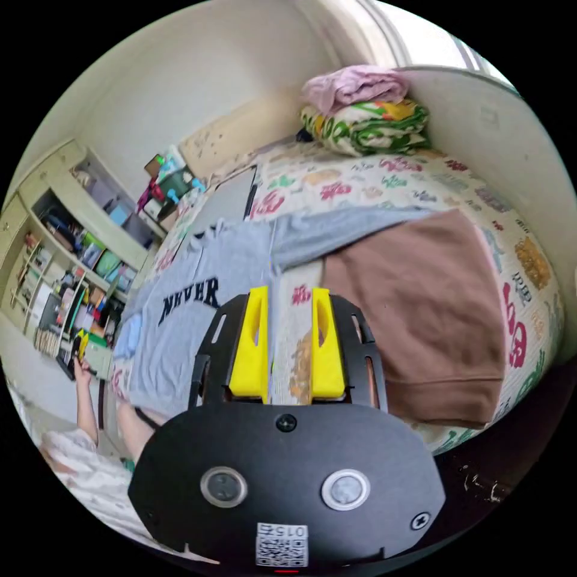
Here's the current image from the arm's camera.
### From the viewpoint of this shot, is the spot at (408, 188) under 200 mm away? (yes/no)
No

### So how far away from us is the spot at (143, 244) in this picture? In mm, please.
Around 2434 mm

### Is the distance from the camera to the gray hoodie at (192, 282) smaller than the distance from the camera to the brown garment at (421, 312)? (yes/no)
No

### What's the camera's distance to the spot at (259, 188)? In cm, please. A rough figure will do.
Around 89 cm

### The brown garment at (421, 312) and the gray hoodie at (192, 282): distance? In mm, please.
Around 697 mm

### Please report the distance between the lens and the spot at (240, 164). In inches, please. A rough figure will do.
Around 57 in

